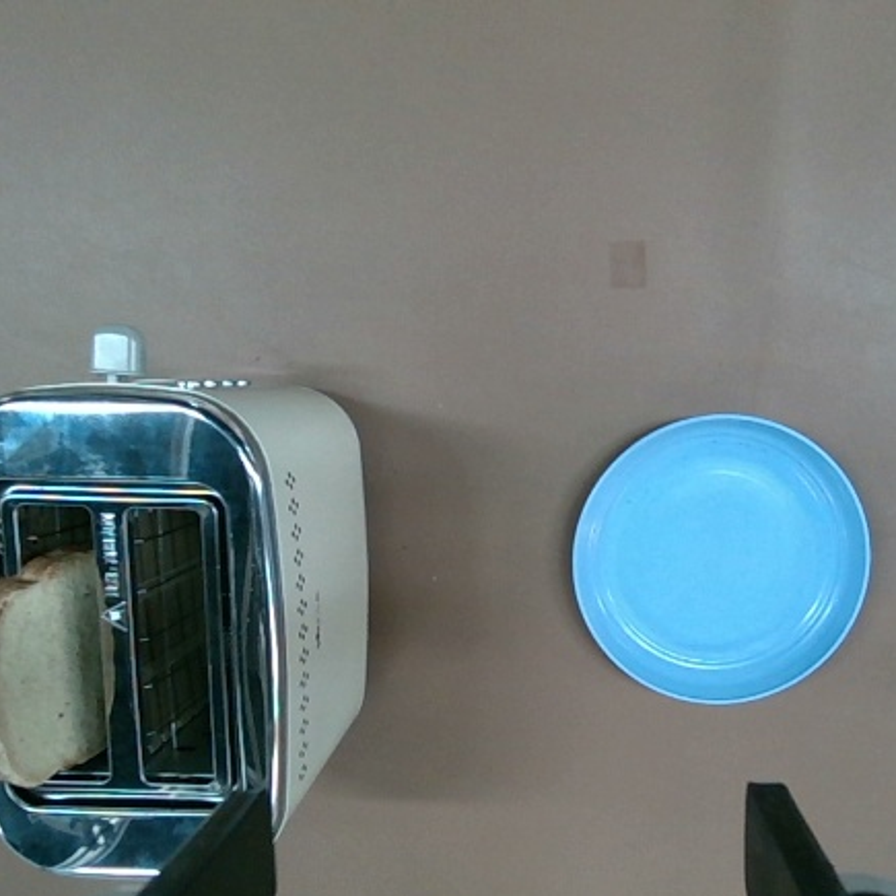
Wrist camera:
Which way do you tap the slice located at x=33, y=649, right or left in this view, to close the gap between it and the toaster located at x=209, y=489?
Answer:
right
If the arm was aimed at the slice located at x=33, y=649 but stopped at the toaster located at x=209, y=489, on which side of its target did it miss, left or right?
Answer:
right
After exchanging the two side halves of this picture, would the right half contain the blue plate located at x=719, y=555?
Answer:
no
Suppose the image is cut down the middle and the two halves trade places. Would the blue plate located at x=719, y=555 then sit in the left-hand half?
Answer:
yes
